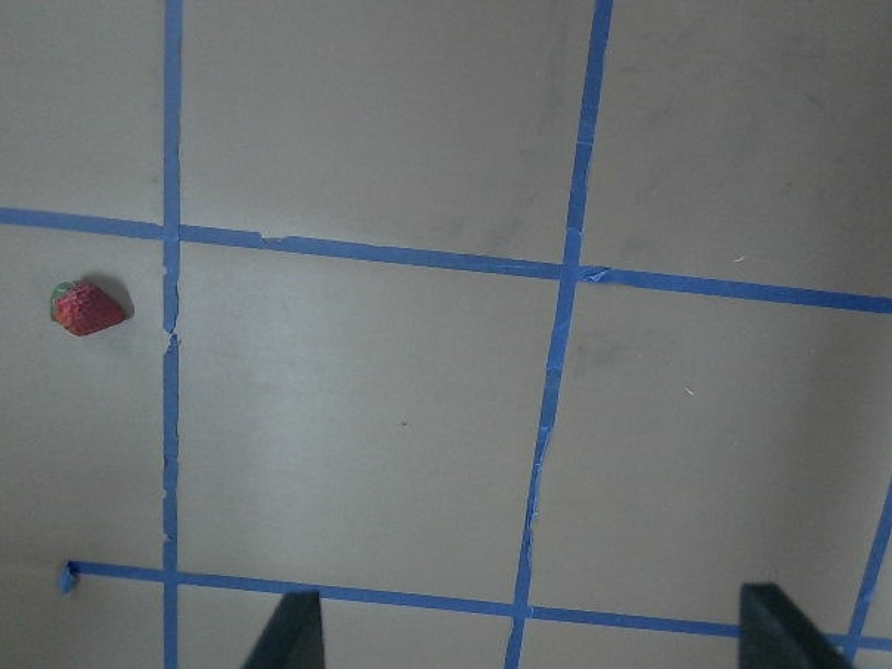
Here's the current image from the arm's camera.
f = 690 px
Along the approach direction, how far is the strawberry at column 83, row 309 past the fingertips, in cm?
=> Roughly 24.4 centimeters
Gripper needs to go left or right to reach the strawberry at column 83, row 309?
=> Left
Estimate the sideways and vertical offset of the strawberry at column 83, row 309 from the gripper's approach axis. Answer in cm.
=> Left 24.3 centimeters and up 6.0 centimeters
